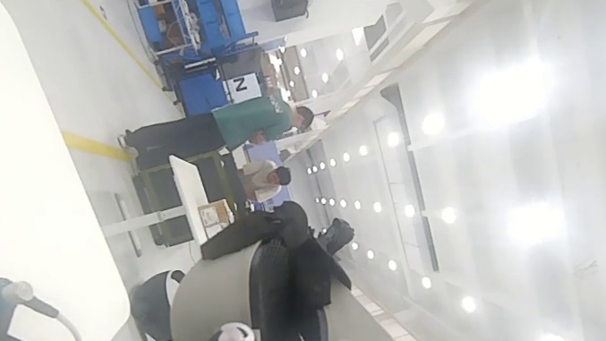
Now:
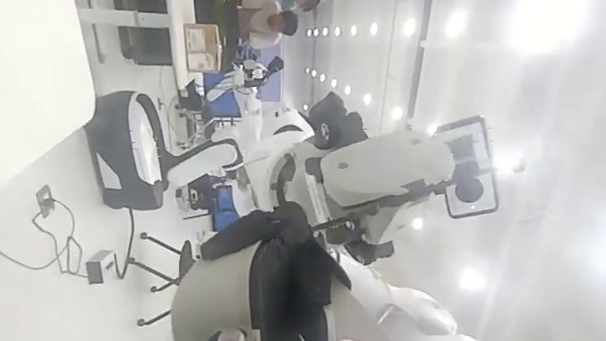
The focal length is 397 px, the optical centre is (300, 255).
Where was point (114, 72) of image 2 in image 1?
[150, 258]
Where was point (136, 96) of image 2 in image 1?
[171, 274]
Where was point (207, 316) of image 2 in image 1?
moved
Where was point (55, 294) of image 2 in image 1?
out of view
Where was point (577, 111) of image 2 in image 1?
[576, 157]
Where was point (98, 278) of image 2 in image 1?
out of view
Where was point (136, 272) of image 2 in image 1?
out of view
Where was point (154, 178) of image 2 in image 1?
hidden
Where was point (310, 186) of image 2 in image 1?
out of view
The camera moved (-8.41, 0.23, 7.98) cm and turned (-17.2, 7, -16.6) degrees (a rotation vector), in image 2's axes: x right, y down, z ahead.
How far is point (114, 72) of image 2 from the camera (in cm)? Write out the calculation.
Match in image 1: (150, 258)
Lens distortion: small
With the camera's turn undone = (150, 258) rotated by (17.2, -7, 16.6) degrees = (105, 76)
Shift in x = 105 − 114 = -9 px, too small to triangulate
Estimated depth ≈ 271.3 cm
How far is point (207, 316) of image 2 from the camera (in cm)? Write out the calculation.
Match in image 1: it moved, so can't triangulate
Estimated depth ≈ 11.4 cm
